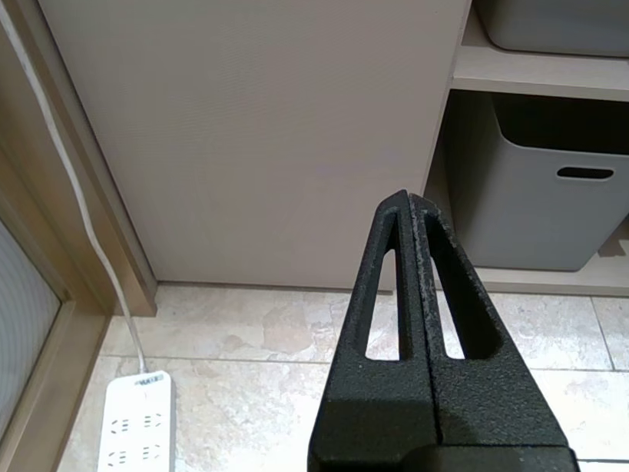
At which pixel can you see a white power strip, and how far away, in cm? (135, 432), 74.7cm
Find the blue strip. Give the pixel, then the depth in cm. not in this picture
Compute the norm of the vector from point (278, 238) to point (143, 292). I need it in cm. 24.3
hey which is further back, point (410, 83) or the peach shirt not in this picture
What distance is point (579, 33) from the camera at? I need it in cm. 55.6
